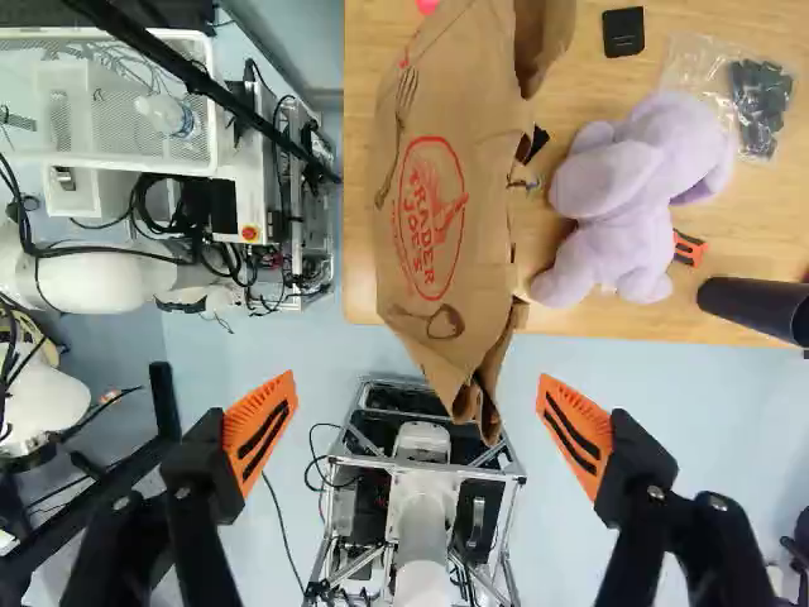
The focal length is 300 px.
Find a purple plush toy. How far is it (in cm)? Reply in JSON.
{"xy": [659, 158], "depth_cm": 34.1}
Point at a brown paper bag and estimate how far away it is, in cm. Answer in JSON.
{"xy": [453, 113], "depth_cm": 27.4}
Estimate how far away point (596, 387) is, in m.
1.370
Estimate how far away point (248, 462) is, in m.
0.130
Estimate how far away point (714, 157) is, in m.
0.345
